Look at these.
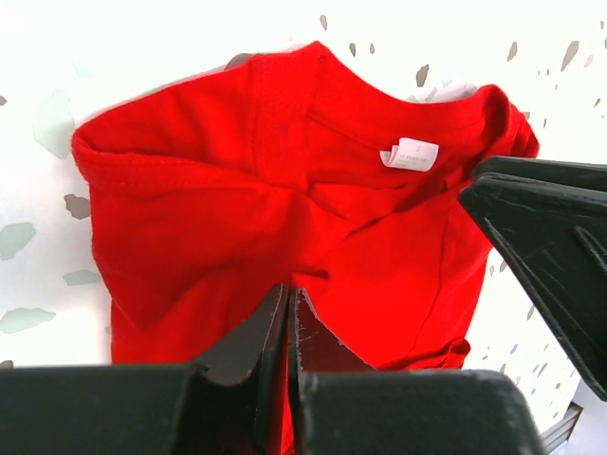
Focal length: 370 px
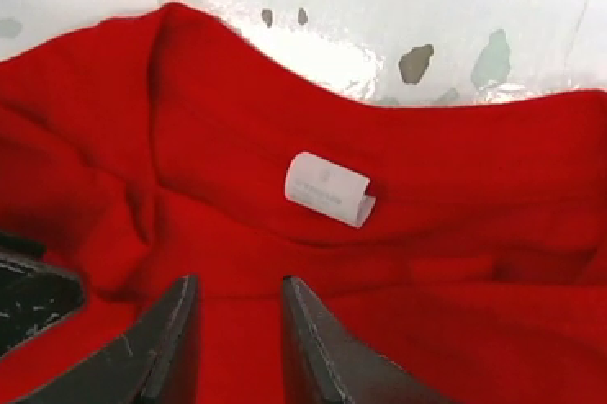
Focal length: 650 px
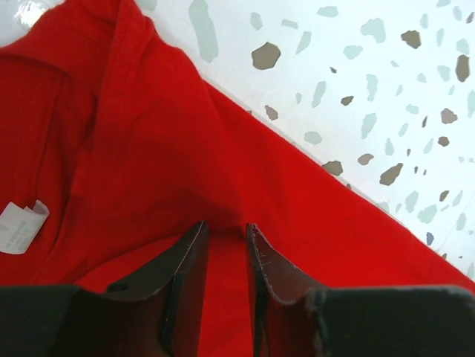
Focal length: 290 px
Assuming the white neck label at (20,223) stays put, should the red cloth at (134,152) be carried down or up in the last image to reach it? down
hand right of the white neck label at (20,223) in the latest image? yes
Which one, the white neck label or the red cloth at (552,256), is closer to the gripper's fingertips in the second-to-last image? the white neck label
